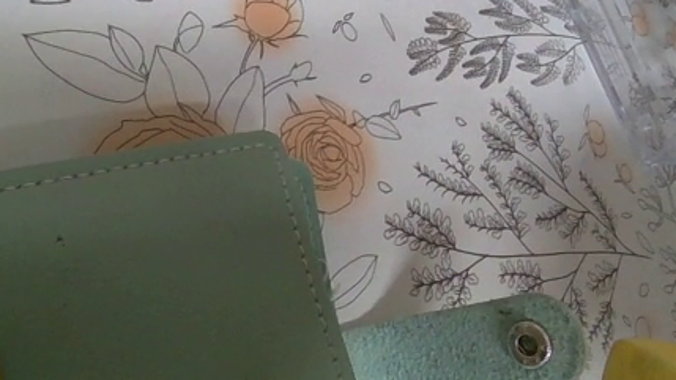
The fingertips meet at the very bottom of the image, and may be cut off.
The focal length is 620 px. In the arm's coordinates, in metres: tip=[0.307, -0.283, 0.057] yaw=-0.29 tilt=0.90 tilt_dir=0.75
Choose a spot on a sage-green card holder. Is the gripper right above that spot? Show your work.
Sage-green card holder: at (144, 287)
Going straight down, the gripper lands at: (248, 365)
Gap right in the image ≈ -0.019 m
Gap up in the image ≈ 0.013 m
Image right, in the arm's axes = (cos(yaw), sin(yaw)) = (cos(-0.29), sin(-0.29)) = (0.958, -0.286)
Image up, in the arm's axes = (-sin(yaw), cos(yaw)) = (0.286, 0.958)
Move = gap right × image right + gap up × image up = -0.019 × (0.958, -0.286) + 0.013 × (0.286, 0.958) = (-0.014, 0.018) m
Target = tip + move = (0.307, -0.283) + (-0.014, 0.018) = (0.293, -0.265) m
Length of the move = √((-0.014)² + 0.018²) = 0.023 m
Lined up (within 0.02 m)? 0.023 ≥ 0.02, so no
